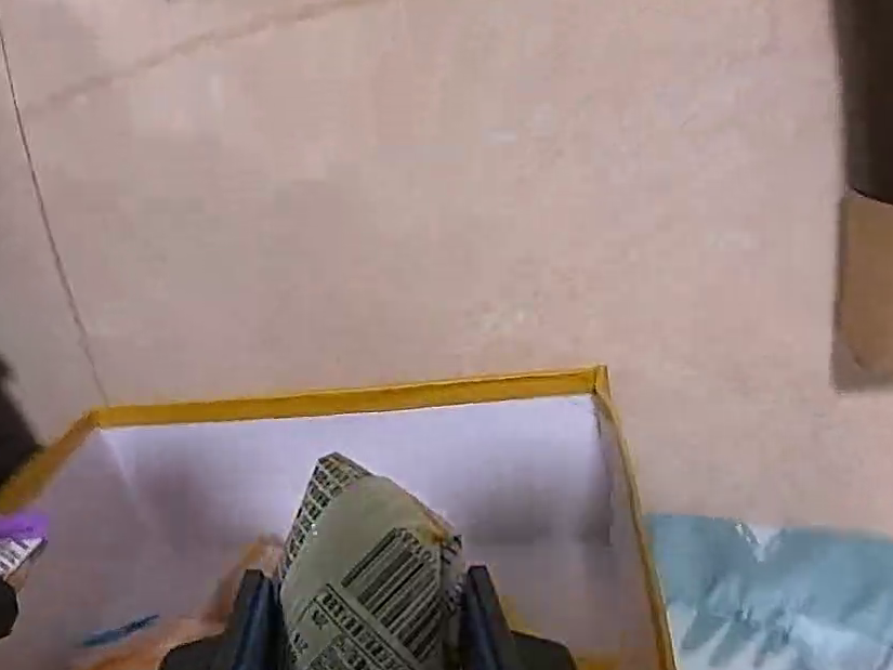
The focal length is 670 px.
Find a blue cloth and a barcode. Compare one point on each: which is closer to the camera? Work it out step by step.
Blue cloth: pixel (812, 612), depth ≈ 27.9 cm
Barcode: pixel (396, 583), depth ≈ 11.4 cm
Depths: 11.4 < 27.9
Answer: barcode
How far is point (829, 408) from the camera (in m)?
0.32
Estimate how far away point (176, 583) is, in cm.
42.4
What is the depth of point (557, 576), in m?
0.37
